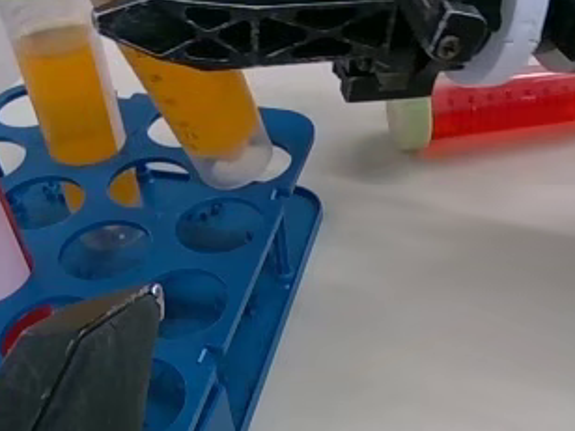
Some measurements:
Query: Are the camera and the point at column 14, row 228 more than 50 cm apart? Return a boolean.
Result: False
